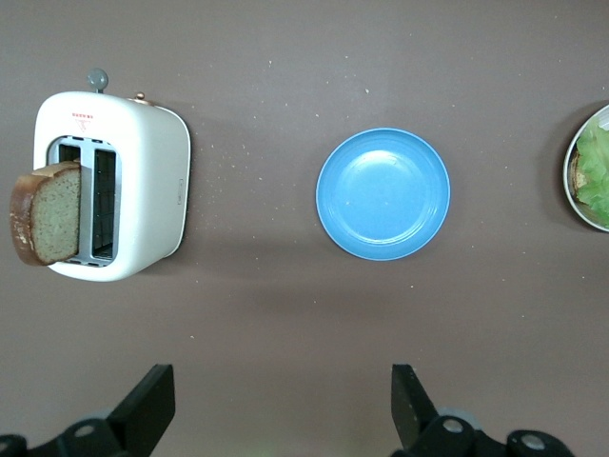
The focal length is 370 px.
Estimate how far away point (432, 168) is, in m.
0.546
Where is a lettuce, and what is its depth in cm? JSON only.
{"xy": [595, 170], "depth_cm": 52.1}
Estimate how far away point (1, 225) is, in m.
0.603
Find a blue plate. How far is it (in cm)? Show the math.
Location: (383, 193)
Opposite edges: (316, 194), (450, 194)
Apparent span = 450 - 316 = 134 px
True span ~ 19.9 cm
Depth = focal length * true span / apparent span = 370 * 19.9 / 134 = 54.9 cm
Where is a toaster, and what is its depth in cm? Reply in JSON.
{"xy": [143, 186], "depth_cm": 43.0}
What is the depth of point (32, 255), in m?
0.371
